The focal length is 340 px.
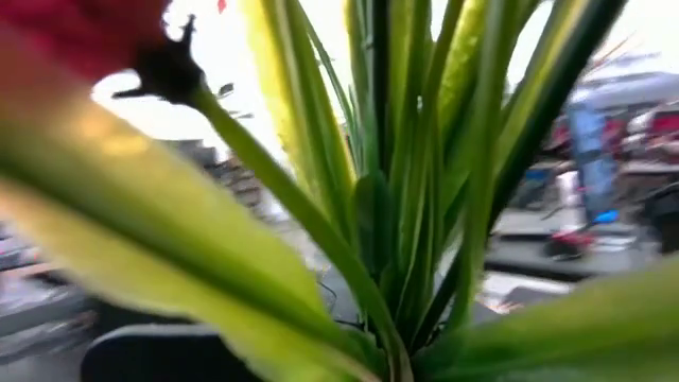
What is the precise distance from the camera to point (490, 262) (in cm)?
111.1

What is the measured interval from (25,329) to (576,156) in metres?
2.611

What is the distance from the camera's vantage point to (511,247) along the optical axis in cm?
114.7

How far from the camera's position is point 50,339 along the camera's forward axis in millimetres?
1786

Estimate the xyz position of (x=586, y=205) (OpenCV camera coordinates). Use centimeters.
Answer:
(72.6, 3.3, 101.3)

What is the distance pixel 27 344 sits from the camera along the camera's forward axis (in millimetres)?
1768

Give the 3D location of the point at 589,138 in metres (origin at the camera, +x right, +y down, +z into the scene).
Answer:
(0.755, -0.170, 1.040)

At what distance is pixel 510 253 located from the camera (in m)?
1.112

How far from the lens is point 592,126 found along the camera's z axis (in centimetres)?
105.1

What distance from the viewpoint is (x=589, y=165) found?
102.6cm

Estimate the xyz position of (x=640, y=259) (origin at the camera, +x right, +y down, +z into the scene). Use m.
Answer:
(0.804, 0.176, 0.917)

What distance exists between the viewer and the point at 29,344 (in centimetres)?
177.0

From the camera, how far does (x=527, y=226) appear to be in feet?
4.291
